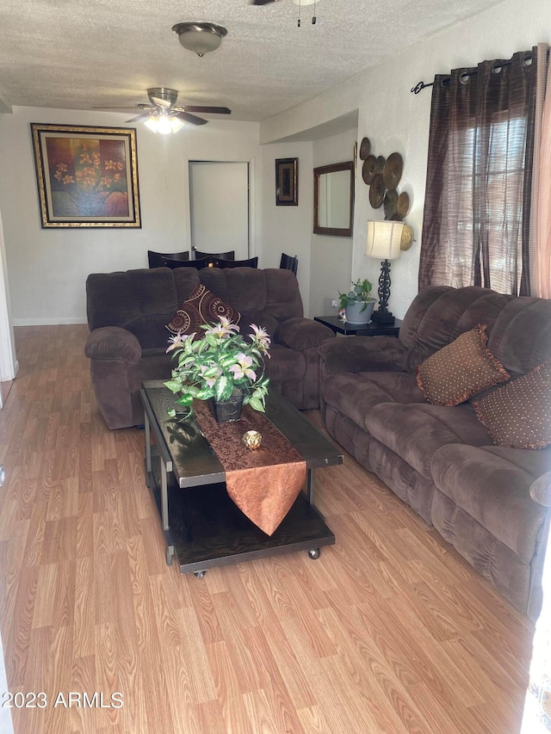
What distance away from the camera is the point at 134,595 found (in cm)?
216

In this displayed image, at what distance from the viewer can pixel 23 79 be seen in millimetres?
5070

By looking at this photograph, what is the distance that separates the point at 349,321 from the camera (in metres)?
4.28

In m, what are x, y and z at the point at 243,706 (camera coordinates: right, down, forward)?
(-0.09, 1.00, 1.68)

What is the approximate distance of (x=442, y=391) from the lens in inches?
117

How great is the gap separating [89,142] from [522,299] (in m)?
5.65

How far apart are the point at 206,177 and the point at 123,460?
5.04 meters

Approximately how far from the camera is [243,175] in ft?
24.5

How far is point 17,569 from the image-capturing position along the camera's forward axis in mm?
2295

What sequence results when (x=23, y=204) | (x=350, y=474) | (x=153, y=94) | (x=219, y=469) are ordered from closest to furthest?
1. (x=219, y=469)
2. (x=350, y=474)
3. (x=153, y=94)
4. (x=23, y=204)

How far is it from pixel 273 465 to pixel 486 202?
6.97 feet

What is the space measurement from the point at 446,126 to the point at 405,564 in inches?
106

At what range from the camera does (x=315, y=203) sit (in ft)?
22.7

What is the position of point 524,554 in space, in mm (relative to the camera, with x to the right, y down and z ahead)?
(831, 626, 1905)

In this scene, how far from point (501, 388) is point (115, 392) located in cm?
230

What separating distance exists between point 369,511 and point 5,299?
358 centimetres

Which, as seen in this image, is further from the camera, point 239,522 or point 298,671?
point 239,522

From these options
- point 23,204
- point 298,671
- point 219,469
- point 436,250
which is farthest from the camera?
point 23,204

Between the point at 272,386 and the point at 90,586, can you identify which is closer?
the point at 90,586

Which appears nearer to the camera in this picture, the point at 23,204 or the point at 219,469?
the point at 219,469

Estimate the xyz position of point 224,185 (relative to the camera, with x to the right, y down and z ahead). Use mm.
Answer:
(-671, -2378, 7480)

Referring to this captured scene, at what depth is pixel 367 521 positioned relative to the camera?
8.80 ft

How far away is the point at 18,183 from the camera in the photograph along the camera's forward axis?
21.9ft
